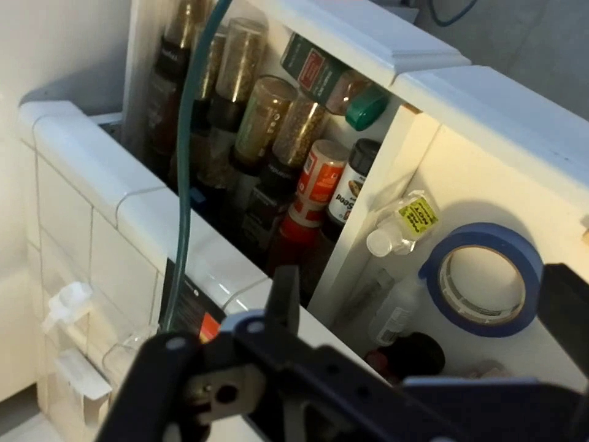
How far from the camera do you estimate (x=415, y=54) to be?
325 millimetres

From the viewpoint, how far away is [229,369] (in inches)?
4.44

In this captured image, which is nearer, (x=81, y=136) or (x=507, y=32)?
(x=81, y=136)

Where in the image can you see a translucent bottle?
(395, 314)

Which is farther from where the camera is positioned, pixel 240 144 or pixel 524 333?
pixel 240 144

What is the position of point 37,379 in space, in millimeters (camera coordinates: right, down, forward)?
(-449, 279, 838)

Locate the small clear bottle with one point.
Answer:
(404, 224)

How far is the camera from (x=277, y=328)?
0.377ft

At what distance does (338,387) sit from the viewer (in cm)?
8.5

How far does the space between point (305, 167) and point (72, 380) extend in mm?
434

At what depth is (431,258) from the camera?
42.5 cm

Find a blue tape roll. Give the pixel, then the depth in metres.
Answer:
[494, 325], 0.403 metres

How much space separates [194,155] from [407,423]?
0.555 metres

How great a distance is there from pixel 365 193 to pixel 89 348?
0.459 meters

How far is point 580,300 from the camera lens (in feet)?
0.410

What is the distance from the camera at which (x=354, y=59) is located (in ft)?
1.024

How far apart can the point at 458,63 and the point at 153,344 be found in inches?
13.11

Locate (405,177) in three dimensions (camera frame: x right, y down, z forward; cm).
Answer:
(10.5, -4.1, 42.0)

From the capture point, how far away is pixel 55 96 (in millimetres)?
567

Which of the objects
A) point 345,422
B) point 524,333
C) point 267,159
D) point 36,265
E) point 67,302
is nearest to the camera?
point 345,422
